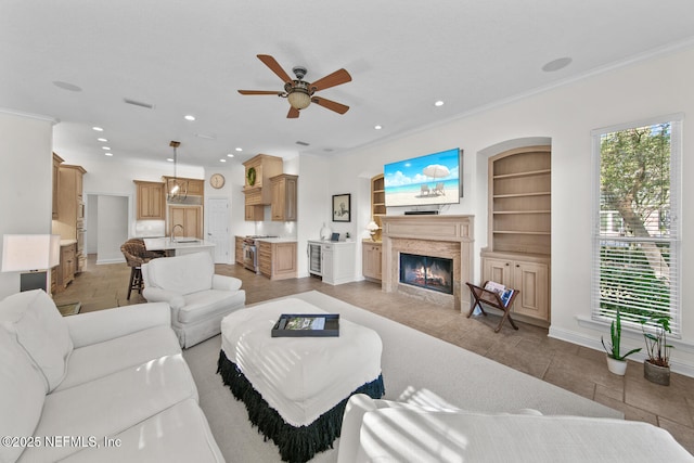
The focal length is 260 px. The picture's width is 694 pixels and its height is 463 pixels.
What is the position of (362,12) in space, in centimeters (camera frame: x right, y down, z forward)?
(12, -163, 196)

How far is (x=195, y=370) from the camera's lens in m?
2.30

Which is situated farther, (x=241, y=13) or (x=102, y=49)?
(x=102, y=49)

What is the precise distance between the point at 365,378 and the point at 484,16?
2782 millimetres

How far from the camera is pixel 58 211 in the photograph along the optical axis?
17.9 ft

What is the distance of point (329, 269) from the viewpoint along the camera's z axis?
5.48 m

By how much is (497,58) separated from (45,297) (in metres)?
4.07

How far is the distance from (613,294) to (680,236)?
2.33 feet

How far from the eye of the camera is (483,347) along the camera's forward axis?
2.75 metres

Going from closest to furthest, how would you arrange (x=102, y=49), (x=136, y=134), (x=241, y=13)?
(x=241, y=13) < (x=102, y=49) < (x=136, y=134)

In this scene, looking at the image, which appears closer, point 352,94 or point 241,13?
point 241,13

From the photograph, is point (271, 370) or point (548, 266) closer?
point (271, 370)

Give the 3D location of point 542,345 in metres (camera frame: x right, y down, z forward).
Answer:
(2.09, 1.21, 2.81)

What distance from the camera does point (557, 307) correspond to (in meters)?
2.97

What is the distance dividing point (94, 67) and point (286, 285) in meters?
4.01

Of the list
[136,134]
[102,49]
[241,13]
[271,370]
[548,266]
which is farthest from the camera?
[136,134]

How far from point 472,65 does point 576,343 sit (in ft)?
10.2

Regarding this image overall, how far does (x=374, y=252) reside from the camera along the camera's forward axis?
5473 millimetres

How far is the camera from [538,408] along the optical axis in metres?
1.86

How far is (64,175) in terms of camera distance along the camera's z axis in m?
5.66

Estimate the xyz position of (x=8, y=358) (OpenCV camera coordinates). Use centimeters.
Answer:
(-143, 53, 111)

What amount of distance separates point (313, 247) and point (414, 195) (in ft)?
8.85

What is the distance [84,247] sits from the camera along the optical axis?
6801 mm
